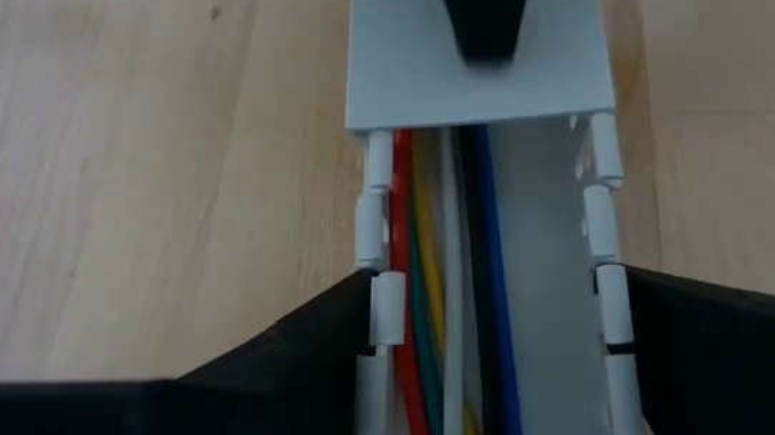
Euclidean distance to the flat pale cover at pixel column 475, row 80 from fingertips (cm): 5
